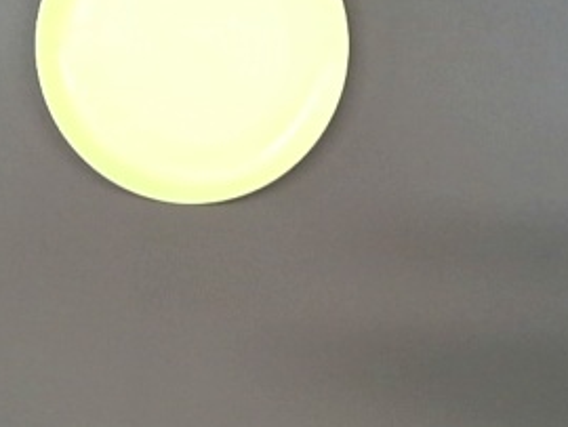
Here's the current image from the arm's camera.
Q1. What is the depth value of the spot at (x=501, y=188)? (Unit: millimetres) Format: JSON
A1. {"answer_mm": 524}

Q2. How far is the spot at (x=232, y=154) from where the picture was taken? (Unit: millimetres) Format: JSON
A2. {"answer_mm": 507}

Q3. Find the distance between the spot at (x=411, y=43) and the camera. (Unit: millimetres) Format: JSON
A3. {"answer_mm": 505}

